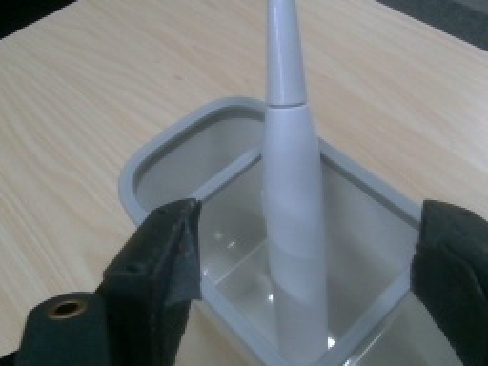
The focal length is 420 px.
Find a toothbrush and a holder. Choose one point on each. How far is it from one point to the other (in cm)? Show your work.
Toothbrush: pixel (290, 201), depth ≈ 15.9 cm
Holder: pixel (182, 151), depth ≈ 18.3 cm
Gap across the image ≈ 5.1 cm
Depth gap = 18.3 - 15.9 = 2.4 cm
Straight-line distance = √(gap across the image² + depth gap²) = √(5.1² + 2.4²) = 5.6 cm
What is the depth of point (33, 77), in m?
0.38
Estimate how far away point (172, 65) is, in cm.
37.2
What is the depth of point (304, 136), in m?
0.15
